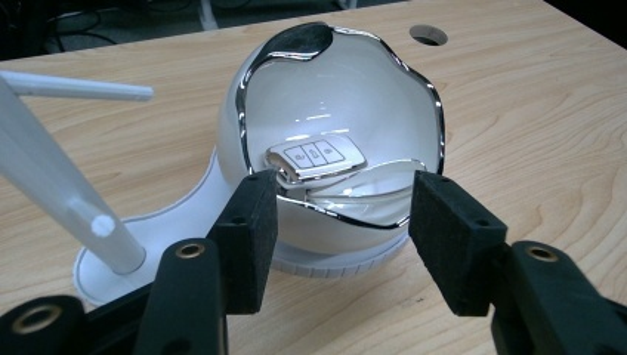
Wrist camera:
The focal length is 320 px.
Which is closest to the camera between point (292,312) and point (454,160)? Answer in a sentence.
Point (292,312) is nearer.
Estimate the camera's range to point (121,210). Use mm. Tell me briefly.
Looks like 227 mm.
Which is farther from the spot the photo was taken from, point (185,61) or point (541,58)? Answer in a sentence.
Point (541,58) is further.
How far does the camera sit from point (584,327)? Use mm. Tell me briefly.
48 mm or so.
